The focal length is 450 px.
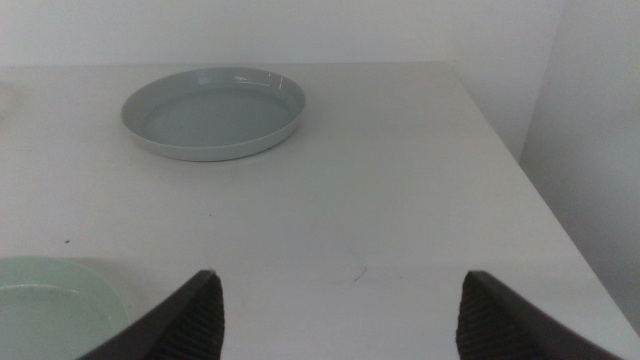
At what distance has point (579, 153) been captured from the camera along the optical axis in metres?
0.558

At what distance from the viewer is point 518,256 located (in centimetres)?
32.7

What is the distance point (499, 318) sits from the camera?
0.095 meters

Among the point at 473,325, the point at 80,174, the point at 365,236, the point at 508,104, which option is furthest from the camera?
the point at 508,104

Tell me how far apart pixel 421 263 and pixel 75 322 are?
225mm

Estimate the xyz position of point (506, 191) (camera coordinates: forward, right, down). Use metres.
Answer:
(0.388, 0.159, 0.011)

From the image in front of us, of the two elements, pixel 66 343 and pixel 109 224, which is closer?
pixel 66 343

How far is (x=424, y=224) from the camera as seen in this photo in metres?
0.353

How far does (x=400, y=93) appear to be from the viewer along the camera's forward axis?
54.4 centimetres

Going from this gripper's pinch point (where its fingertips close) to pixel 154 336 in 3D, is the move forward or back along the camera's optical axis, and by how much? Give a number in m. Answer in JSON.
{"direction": "back", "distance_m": 0.037}

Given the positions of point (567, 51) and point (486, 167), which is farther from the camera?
point (567, 51)

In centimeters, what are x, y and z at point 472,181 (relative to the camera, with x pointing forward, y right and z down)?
(39.8, 13.3, 0.2)

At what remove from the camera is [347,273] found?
0.311 metres

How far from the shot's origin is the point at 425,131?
468 mm

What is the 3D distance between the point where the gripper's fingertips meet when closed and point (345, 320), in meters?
0.171

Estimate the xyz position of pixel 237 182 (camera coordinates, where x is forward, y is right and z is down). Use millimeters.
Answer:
(392, -72, 3)

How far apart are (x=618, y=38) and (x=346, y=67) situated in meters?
0.307

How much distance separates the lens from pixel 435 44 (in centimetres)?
60.5

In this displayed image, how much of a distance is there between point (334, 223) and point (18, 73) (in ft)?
1.556

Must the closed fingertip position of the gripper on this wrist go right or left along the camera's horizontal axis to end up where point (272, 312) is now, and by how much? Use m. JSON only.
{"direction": "left", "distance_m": 0.037}

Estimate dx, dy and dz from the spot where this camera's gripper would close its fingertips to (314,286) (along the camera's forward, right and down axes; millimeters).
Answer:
(182, -10, 40)

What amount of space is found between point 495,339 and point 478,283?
0.013 metres

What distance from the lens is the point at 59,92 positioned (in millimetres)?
522

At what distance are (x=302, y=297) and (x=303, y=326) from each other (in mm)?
22

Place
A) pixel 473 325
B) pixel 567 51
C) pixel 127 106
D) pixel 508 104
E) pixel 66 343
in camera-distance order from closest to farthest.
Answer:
pixel 473 325 → pixel 66 343 → pixel 127 106 → pixel 567 51 → pixel 508 104

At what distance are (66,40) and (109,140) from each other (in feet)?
0.777

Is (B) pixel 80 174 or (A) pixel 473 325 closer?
(A) pixel 473 325
